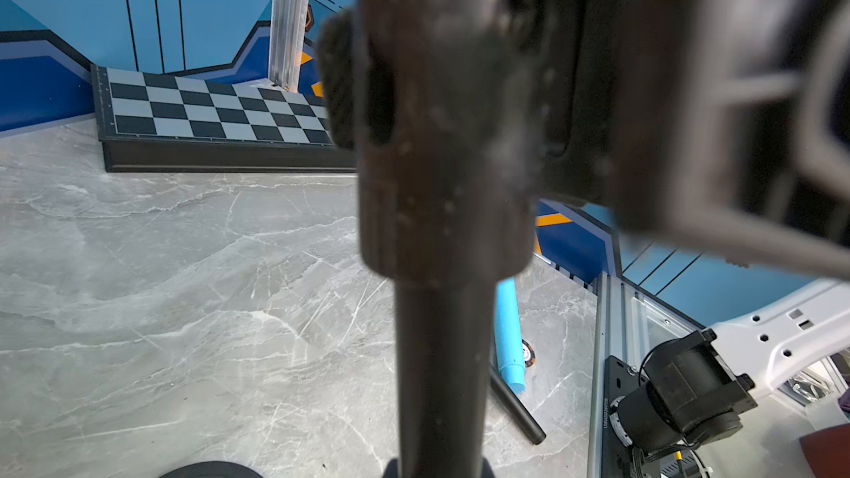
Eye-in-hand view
- The black pole at pixel (517,410): still ahead of the fingertips after they advance 300 mm in the direction they face?
- No.
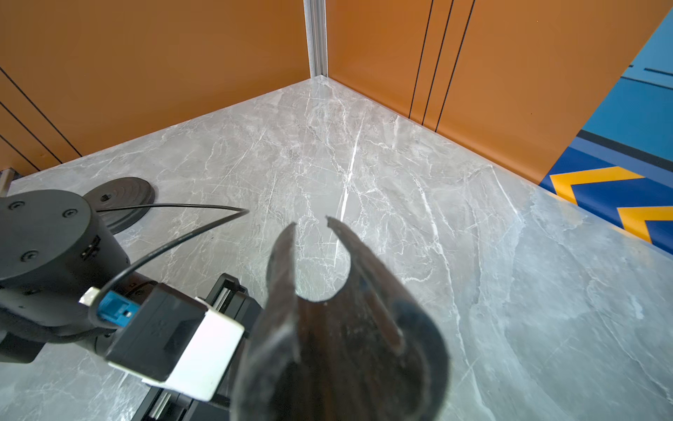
- The black disc at pixel (129,190): still ahead of the fingertips after they advance 500 mm in the direction they face?
- No.
